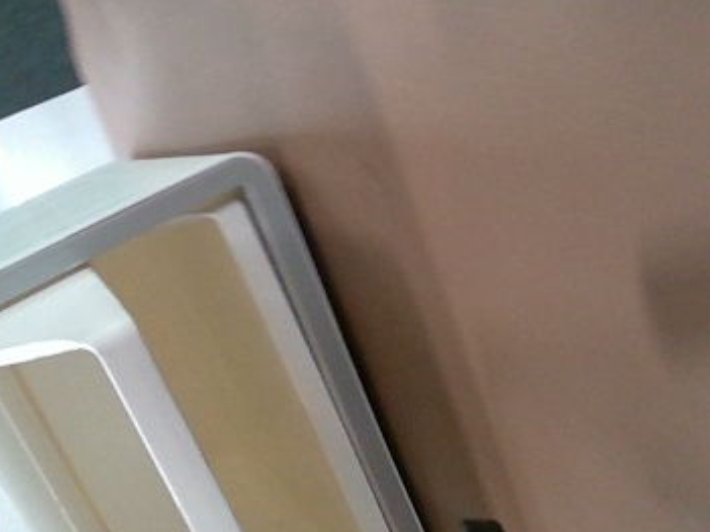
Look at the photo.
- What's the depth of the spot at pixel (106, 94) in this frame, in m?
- The camera is 0.613 m from the spot at pixel (106, 94).
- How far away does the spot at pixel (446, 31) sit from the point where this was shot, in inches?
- I'd say 6.9 in.
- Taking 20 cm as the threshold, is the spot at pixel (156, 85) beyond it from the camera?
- yes
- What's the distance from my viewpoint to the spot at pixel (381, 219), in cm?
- 25.5 cm or so.
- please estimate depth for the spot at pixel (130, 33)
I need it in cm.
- Somewhere near 44.7 cm.
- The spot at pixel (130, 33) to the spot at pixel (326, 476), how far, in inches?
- About 10.8 in.
